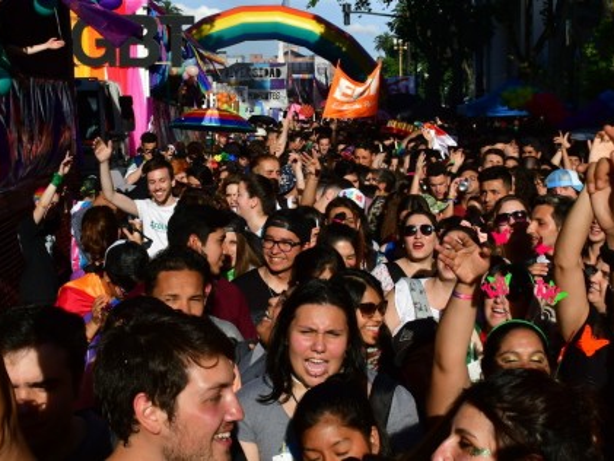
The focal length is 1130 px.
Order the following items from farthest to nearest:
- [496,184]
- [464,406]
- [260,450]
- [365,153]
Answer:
1. [365,153]
2. [496,184]
3. [260,450]
4. [464,406]

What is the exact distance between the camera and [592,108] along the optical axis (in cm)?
2288

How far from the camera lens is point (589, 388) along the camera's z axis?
3.89 meters

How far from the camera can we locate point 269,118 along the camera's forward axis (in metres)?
39.5

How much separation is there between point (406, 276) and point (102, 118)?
416 inches

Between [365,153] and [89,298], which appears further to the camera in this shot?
[365,153]

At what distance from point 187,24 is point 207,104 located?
15.3 meters

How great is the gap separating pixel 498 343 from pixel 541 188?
23.8 feet

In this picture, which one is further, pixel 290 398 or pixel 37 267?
pixel 37 267

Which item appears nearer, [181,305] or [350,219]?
[181,305]

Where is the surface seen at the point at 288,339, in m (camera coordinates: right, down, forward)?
(-0.08, 0.43, 4.48)

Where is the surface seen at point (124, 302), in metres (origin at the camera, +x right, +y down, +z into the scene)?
(-0.73, 0.29, 4.50)

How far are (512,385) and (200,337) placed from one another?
2.73 feet

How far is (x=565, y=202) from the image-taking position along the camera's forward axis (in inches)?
282

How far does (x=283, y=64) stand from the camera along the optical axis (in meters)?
75.1

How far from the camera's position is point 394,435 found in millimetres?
4158

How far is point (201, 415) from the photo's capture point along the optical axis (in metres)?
2.88

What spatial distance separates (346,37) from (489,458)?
3534 centimetres

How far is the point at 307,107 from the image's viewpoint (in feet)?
169

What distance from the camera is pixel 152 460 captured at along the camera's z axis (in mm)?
2854

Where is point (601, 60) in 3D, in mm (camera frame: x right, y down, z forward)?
(7284, -4201, 27808)

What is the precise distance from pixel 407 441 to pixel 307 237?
2806 millimetres

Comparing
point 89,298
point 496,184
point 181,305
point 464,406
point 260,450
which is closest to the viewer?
point 464,406
